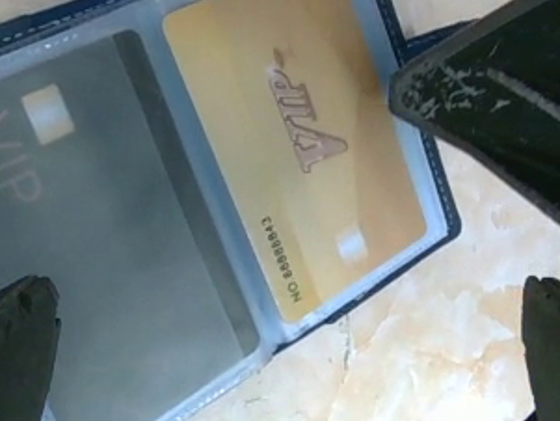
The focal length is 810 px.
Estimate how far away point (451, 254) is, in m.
0.26
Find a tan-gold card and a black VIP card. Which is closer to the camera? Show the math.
Tan-gold card: pixel (265, 40), depth ~ 20.3 cm
Black VIP card: pixel (51, 148), depth ~ 17.2 cm
Compare the depths: 17.2 < 20.3
Closer to the camera: black VIP card
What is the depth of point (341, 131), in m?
0.22
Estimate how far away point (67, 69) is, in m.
0.17
